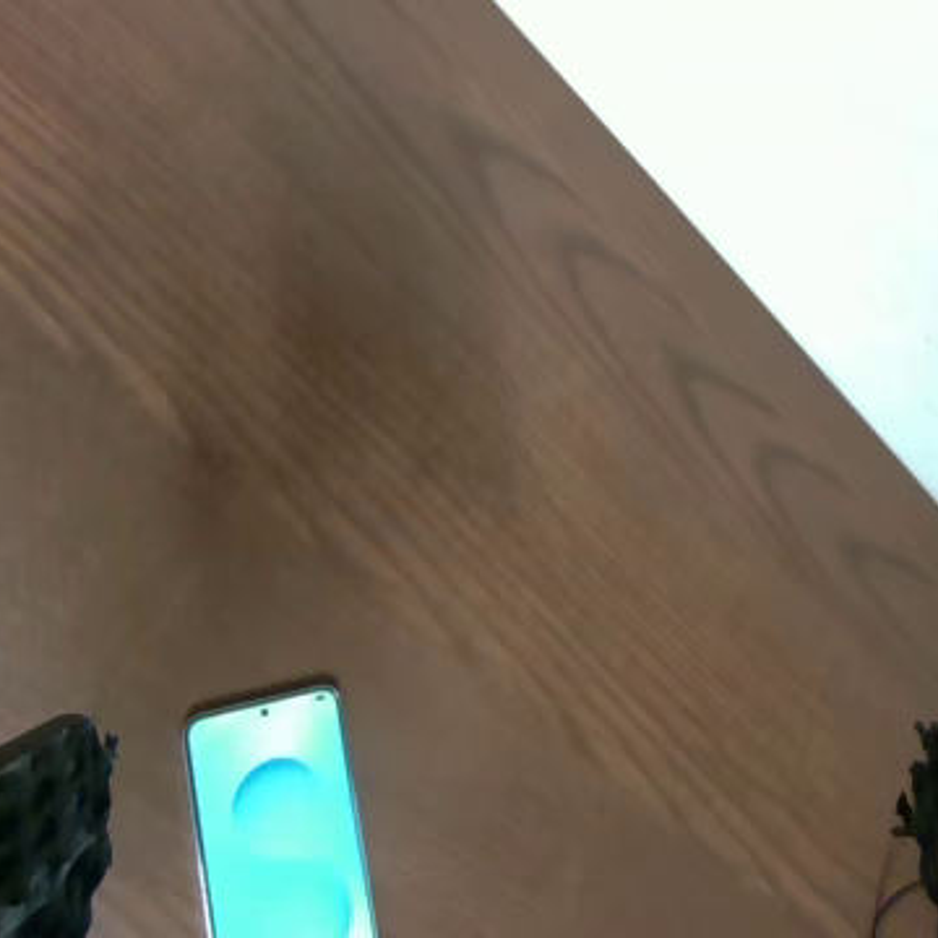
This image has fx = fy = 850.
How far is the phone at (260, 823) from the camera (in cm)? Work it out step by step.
True size ≈ 6.7 cm
Edge pixels: (197, 833), (354, 809)
Size in pixels = √((354 - 197)² + (833 - 809)²) = 159 px
Depth = focal length × true size / size in pixels = 850 × 6.7 / 159 = 35.8 cm
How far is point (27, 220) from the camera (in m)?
0.366
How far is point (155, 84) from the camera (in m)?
0.409
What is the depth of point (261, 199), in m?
0.428
